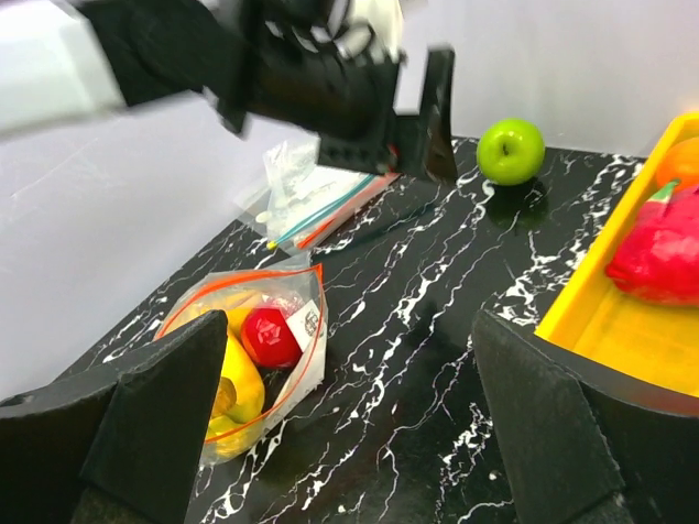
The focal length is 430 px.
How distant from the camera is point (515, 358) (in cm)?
11.0

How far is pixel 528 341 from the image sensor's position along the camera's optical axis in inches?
4.28

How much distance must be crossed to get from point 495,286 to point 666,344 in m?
0.155

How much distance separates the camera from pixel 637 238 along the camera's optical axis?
34.3 centimetres

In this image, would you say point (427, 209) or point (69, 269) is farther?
point (69, 269)

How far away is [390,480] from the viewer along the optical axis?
0.356 metres

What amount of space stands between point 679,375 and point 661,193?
0.145 metres

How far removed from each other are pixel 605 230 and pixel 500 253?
122 mm

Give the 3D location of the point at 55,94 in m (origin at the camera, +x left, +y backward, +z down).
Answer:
(0.152, -0.222, -0.087)

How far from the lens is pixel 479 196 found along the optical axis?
56.1 centimetres

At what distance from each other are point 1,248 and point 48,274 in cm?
6.7

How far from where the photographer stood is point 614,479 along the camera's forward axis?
68mm

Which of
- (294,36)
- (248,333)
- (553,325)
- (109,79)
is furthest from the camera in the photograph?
(248,333)

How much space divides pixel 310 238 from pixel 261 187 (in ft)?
0.713

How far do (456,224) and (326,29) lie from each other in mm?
315

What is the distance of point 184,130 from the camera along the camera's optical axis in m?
0.695

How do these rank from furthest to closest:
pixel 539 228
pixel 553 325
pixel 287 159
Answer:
pixel 287 159
pixel 539 228
pixel 553 325

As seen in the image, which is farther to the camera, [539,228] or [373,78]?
[539,228]

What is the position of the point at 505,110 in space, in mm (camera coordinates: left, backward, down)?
(-215, -591, -209)

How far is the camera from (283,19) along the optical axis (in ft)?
0.885

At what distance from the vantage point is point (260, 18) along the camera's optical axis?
0.266 meters

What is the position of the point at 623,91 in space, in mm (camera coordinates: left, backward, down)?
(-304, -472, -189)

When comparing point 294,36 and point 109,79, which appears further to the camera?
point 294,36
